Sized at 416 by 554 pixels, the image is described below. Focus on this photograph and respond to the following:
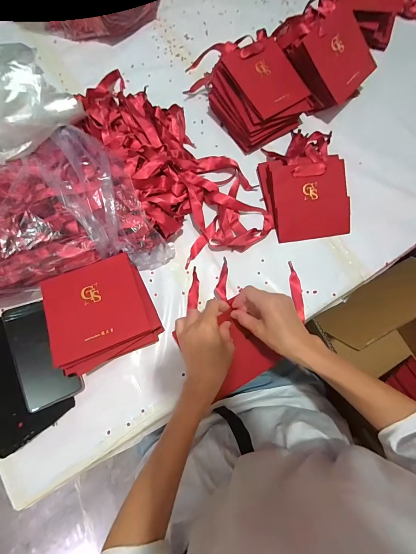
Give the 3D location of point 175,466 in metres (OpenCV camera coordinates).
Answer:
(-0.039, 0.222, 0.314)

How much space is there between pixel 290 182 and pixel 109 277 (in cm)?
36.1

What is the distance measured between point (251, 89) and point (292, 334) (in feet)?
1.476

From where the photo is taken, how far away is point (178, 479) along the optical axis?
0.319 metres

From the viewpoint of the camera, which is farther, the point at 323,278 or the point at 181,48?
the point at 181,48

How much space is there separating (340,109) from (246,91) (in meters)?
0.251

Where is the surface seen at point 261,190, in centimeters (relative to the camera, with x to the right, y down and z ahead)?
(10.8, -17.3, 53.8)

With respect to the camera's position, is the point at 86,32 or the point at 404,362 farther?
the point at 404,362

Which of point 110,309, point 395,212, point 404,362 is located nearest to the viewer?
point 110,309

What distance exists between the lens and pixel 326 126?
1.898 feet

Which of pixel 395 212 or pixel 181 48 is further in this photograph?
pixel 181 48

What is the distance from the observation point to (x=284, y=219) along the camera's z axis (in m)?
0.503

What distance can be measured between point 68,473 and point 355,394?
0.436 m

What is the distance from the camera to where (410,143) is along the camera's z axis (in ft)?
1.909

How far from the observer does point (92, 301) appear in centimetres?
41.2

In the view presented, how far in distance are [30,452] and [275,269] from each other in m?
0.490

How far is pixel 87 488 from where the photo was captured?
1097 mm

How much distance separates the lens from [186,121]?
58.3cm

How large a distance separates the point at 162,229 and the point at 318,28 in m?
0.478

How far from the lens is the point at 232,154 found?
1.858ft

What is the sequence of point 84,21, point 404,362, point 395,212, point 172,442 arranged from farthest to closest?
point 404,362, point 84,21, point 395,212, point 172,442

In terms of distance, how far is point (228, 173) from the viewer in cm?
54.5

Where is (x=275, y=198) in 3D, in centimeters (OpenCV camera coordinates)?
(12.6, -14.6, 49.9)
